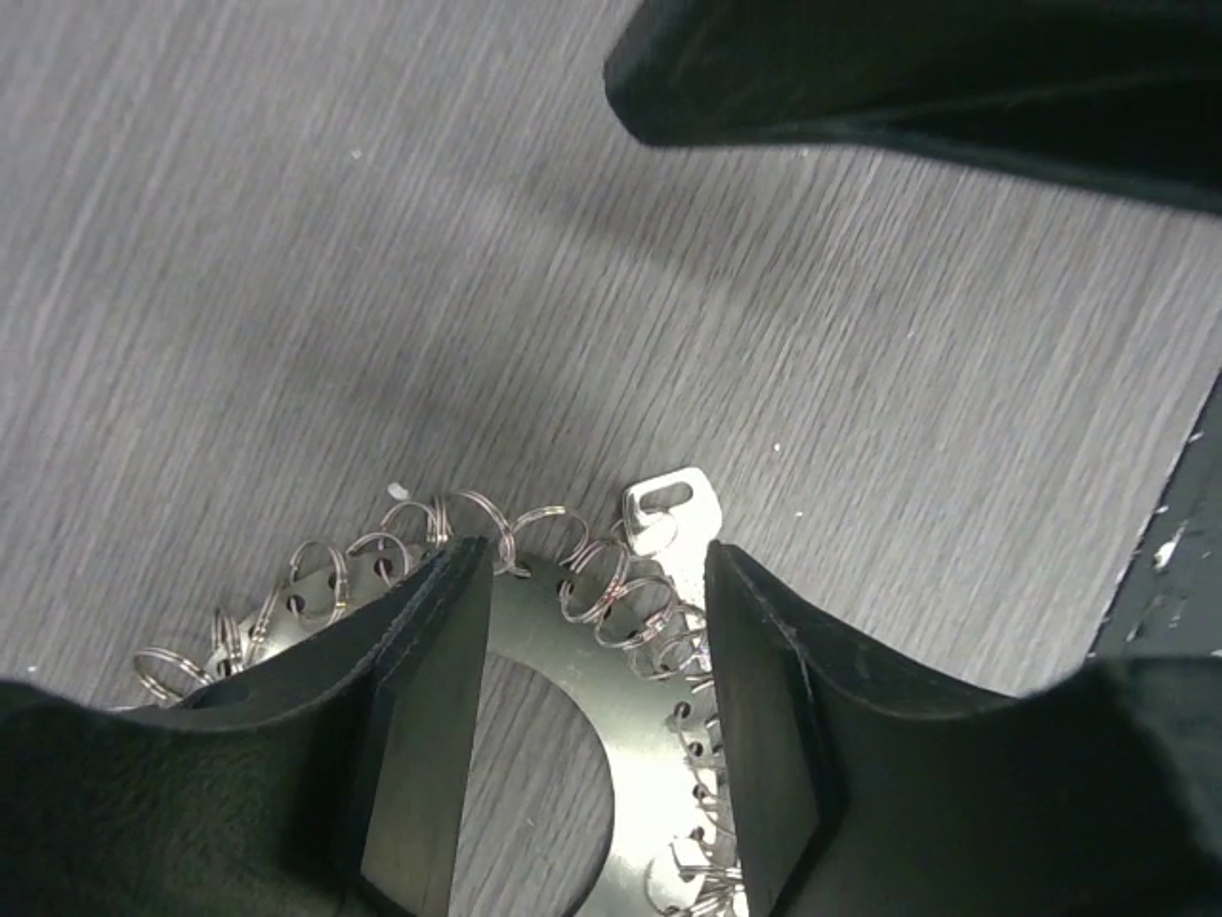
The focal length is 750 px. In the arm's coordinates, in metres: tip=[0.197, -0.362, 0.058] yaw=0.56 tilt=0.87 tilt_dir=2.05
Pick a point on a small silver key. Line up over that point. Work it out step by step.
Small silver key: pixel (669, 512)
Going straight down, the gripper lands at: (582, 532)
Error right in the picture ≈ 0.022 m
Error up in the picture ≈ 0.005 m
Picture right, in the arm's axes = (cos(yaw), sin(yaw)) = (cos(0.56), sin(0.56)) = (0.847, 0.531)
Picture up, in the arm's axes = (-sin(yaw), cos(yaw)) = (-0.531, 0.847)
Move = error right · picture right + error up · picture up = 0.022 · (0.847, 0.531) + 0.005 · (-0.531, 0.847) = (0.016, 0.016) m
Target = tip + move = (0.197, -0.362) + (0.016, 0.016) = (0.213, -0.346) m
Length of the move = √(0.016² + 0.016²) = 0.023 m
Lined up to begin with (within 0.02 m)? 0.023 ≥ 0.02, so no
